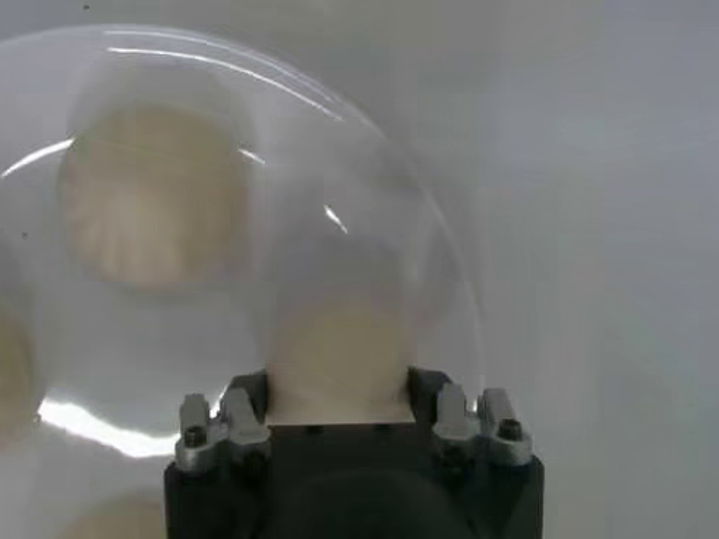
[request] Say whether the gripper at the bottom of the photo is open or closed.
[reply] It is open.
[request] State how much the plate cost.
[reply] Can't tell from the photo.
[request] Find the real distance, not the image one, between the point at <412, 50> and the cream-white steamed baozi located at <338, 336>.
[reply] The direct distance between the point at <412, 50> and the cream-white steamed baozi located at <338, 336> works out to 16.1 cm.
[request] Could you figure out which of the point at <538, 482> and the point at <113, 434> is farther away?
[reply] Comparing how far the point at <538, 482> and the point at <113, 434> are from the camera, the farther is the point at <113, 434>.
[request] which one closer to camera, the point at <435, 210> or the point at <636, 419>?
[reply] Depth-wise, of the point at <435, 210> and the point at <636, 419>, the nearer is the point at <435, 210>.
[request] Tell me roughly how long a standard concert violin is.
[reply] A full-size violin is about 60 centimetres long.
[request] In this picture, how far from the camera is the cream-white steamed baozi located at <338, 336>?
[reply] The depth of the cream-white steamed baozi located at <338, 336> is 22.9 cm.
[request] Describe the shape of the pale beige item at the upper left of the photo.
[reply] It is round.
